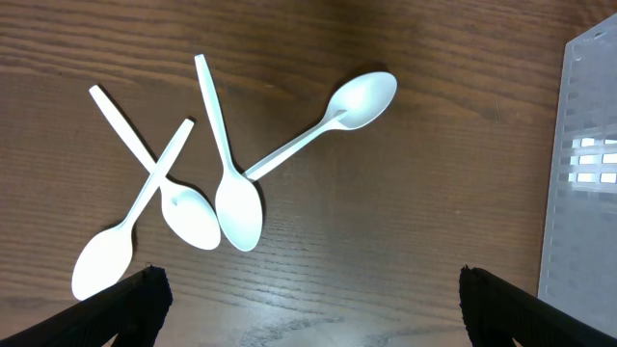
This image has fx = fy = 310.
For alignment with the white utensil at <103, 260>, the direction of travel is left.
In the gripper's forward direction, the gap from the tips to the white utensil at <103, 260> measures 5.0 in.
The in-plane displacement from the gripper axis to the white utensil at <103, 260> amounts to 6.7 in to the left and 4.1 in down.
